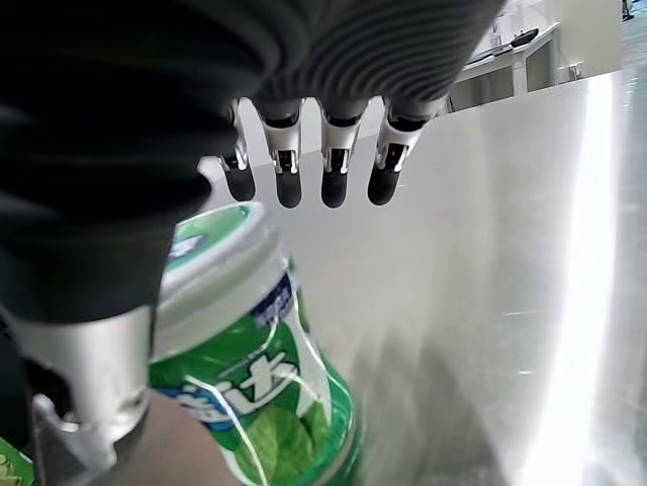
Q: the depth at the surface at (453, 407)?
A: ~6.0 in
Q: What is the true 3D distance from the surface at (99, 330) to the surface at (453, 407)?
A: ~6.0 in
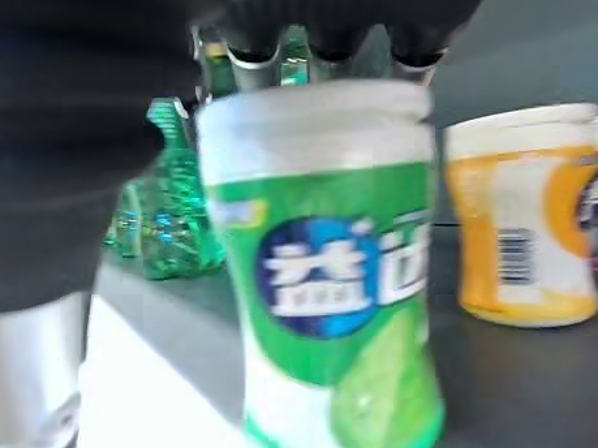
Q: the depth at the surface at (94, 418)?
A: ~6.0 in
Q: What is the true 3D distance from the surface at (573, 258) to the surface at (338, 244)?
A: ~5.8 in
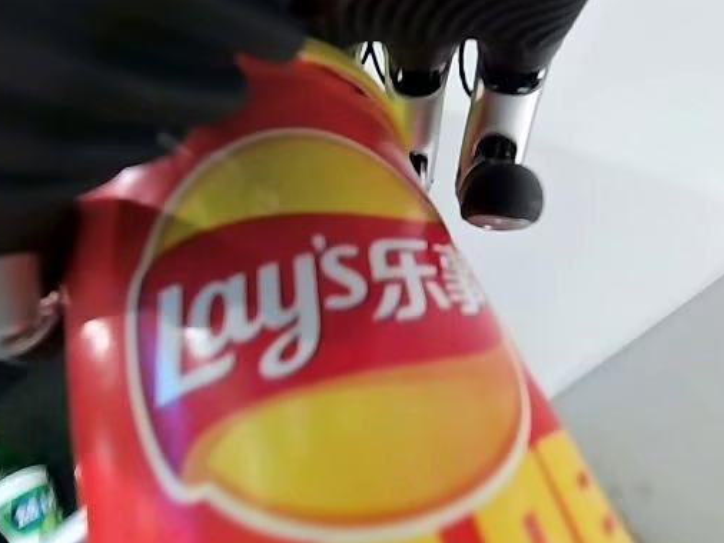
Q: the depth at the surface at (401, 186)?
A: ~3.0 in
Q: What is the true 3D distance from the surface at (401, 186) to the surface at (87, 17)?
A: ~1.9 in
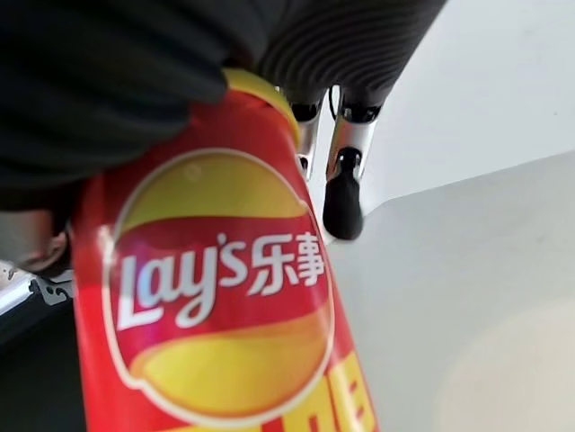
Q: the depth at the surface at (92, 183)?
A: ~2.5 in
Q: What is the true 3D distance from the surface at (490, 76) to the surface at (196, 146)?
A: ~29.5 in
